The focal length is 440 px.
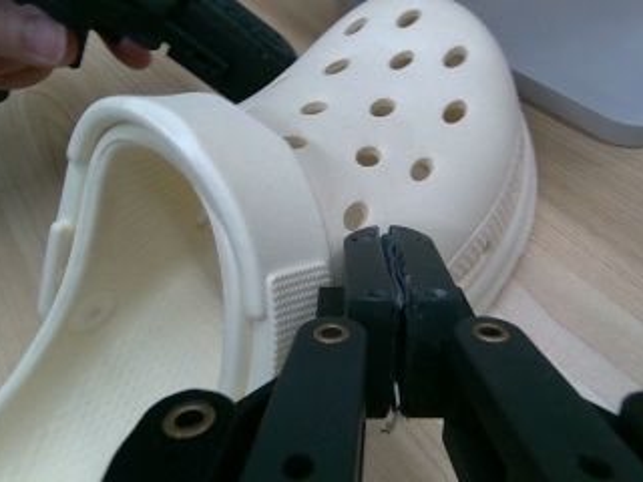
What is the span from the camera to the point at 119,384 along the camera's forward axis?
163mm

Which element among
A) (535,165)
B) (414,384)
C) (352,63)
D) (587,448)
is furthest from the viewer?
(535,165)

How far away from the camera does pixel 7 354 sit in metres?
0.21

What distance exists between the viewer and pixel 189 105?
0.303 feet

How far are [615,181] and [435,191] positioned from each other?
104 mm

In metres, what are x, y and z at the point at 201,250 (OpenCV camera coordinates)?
(-0.045, 0.003, 0.171)

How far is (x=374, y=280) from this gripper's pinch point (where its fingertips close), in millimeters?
29

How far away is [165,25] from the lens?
14.8 centimetres

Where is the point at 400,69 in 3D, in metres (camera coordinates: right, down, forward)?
(0.028, -0.060, 0.150)

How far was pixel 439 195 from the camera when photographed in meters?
0.12

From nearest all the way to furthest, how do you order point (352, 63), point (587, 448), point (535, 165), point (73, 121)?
point (587, 448) → point (352, 63) → point (535, 165) → point (73, 121)

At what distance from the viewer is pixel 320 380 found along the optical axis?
2.38 inches

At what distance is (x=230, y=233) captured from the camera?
0.09m

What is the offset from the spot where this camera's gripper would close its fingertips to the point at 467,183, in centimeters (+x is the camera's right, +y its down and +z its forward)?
(2.5, -2.2, 0.8)

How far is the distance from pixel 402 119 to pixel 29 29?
0.400 ft

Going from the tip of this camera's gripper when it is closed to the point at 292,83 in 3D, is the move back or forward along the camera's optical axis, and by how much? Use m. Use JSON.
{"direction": "forward", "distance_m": 0.035}

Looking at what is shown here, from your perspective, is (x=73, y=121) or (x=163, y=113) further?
(x=73, y=121)

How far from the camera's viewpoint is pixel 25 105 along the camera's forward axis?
12.00 inches

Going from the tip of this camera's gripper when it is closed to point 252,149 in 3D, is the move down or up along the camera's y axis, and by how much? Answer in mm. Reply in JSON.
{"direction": "up", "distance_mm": 25}

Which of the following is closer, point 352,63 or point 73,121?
point 352,63

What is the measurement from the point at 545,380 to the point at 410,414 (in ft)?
0.09

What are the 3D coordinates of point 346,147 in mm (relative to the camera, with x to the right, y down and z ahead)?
(7, -27, 125)

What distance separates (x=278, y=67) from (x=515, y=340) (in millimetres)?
133

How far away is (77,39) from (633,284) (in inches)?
8.31

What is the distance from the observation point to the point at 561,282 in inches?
6.20

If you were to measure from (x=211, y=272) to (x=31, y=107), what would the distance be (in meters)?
0.22

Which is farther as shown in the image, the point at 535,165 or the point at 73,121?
the point at 73,121
